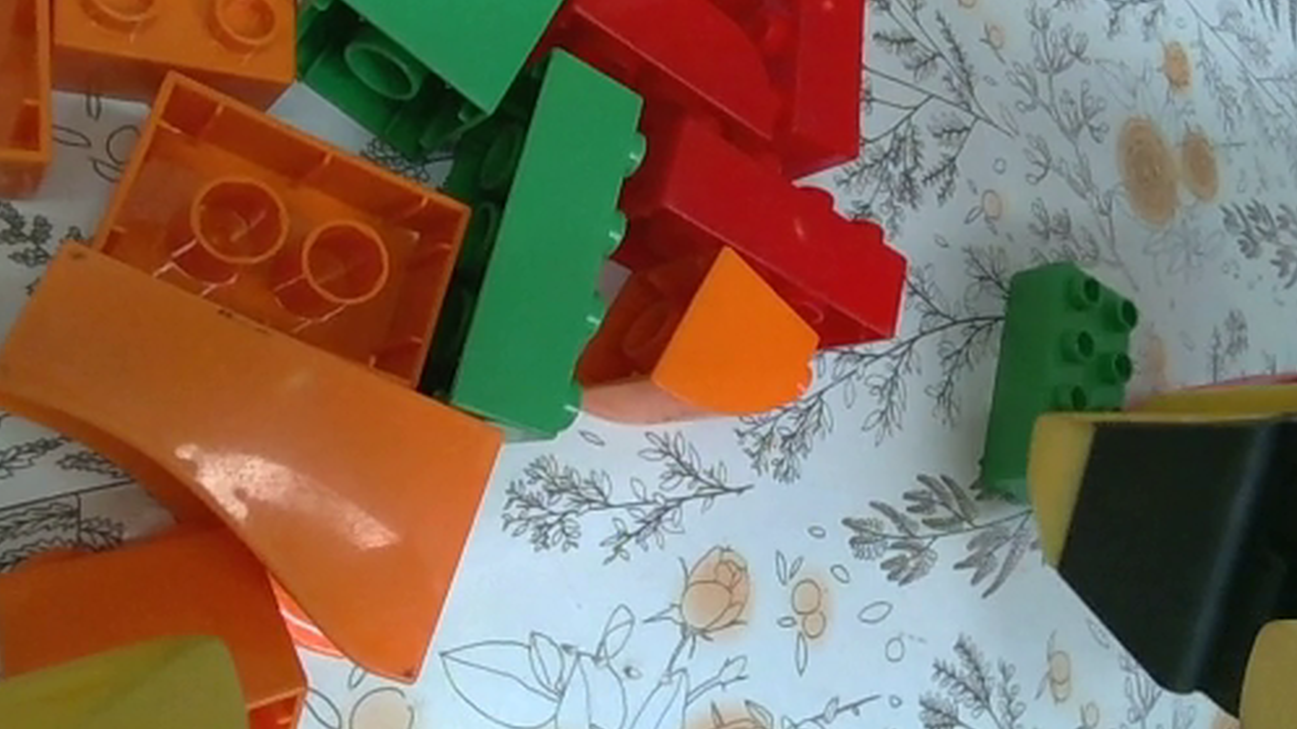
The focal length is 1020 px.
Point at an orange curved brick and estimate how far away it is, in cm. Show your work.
Pixel: (339, 472)
Endpoints: (2, 345), (456, 560)
Apparent span = sqrt((456 - 2)**2 + (560 - 345)**2) = 502 px
Real span ~ 6.3 cm
Distance = focal length * real span / apparent span = 1020 * 6.3 / 502 = 12.8 cm
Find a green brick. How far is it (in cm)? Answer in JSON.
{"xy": [1063, 360], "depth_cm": 27.5}
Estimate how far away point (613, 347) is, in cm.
18.9
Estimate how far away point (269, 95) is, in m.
0.16
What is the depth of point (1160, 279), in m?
0.35
